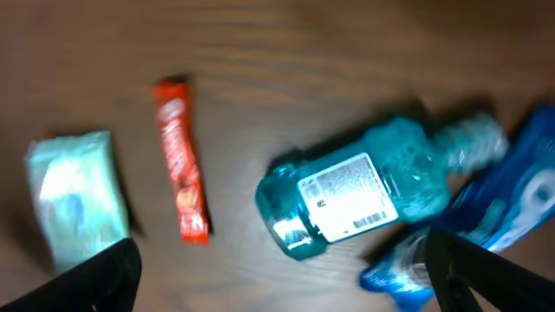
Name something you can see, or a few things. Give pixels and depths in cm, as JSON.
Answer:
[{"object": "blue cookie packet", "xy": [512, 195], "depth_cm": 18.8}, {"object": "red stick packet", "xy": [182, 160], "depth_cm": 24.7}, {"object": "teal mouthwash bottle", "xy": [355, 195], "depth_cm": 19.9}]

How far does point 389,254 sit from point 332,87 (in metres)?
0.150

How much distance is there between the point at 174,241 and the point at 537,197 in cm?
30.2

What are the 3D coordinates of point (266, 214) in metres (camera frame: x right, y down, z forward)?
(-0.006, 0.045, 0.210)

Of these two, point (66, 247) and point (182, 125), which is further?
point (66, 247)

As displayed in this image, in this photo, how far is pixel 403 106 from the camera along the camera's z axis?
8.43 inches

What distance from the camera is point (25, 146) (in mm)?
293

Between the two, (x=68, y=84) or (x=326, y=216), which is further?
(x=68, y=84)

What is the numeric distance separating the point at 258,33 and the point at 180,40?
0.067 metres

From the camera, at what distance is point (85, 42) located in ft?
0.815

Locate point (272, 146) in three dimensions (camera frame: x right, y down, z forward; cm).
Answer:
(-0.2, -0.7, 24.2)

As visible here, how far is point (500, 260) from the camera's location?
2.81 inches

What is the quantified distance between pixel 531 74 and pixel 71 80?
14.78 inches

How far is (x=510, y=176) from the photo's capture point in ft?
0.625

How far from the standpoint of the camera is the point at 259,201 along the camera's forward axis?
0.216 meters

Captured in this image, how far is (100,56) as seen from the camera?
250 millimetres

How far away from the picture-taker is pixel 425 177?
0.626 ft

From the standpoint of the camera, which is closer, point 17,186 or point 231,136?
point 231,136
